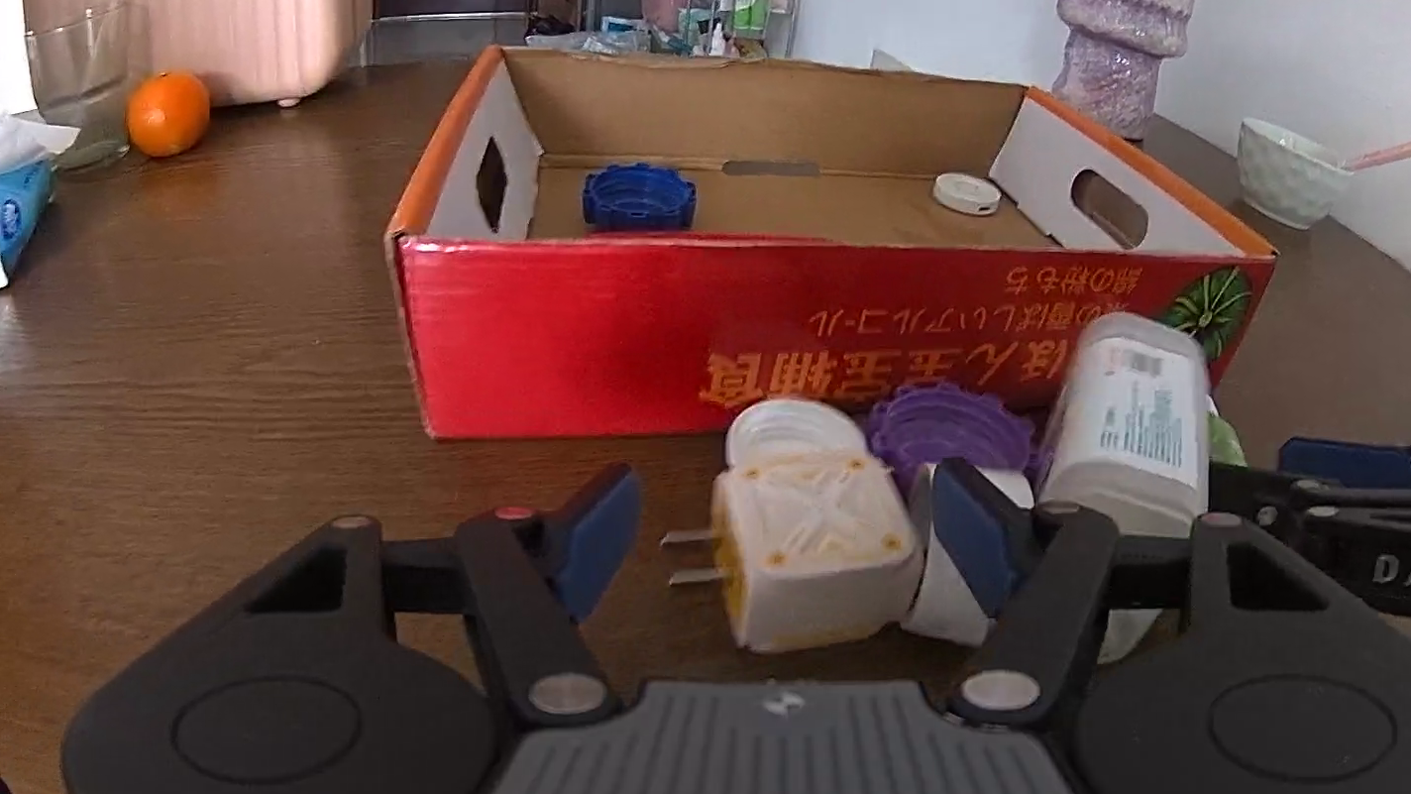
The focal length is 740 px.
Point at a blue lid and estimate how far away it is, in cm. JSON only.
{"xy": [623, 199], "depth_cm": 33.2}
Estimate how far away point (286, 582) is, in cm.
7.2
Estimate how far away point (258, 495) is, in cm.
17.4
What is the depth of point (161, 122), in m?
0.337
